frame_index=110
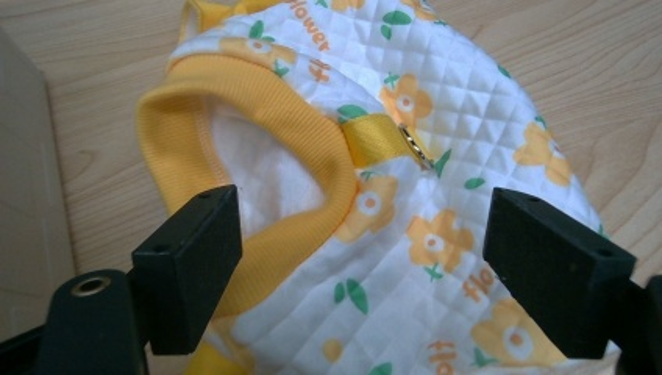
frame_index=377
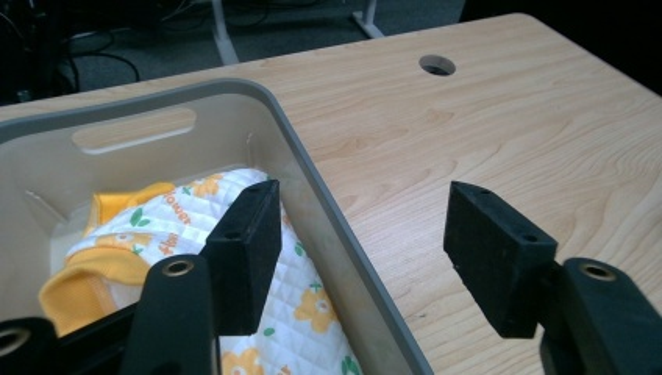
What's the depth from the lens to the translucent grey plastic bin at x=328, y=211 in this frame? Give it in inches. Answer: 7.7 inches.
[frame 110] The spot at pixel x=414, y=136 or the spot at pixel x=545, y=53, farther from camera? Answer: The spot at pixel x=545, y=53.
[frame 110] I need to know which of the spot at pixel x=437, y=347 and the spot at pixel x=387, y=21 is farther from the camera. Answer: The spot at pixel x=387, y=21.
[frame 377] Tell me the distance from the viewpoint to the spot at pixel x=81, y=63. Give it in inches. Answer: 53.4 inches.
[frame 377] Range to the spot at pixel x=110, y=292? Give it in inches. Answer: 7.7 inches.
